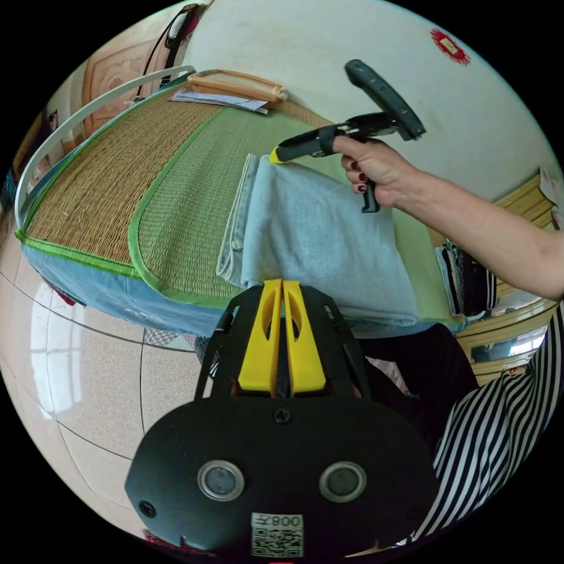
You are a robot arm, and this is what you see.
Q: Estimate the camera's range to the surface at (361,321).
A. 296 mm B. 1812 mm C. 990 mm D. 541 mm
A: A
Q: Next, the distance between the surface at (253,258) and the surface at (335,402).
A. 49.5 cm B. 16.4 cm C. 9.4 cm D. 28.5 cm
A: B
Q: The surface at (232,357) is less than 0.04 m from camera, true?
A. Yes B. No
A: B
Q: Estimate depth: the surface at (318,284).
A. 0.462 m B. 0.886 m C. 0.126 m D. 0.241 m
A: D
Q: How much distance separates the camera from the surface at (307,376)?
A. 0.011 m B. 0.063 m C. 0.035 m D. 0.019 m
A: B
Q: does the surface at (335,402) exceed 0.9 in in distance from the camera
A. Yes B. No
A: A
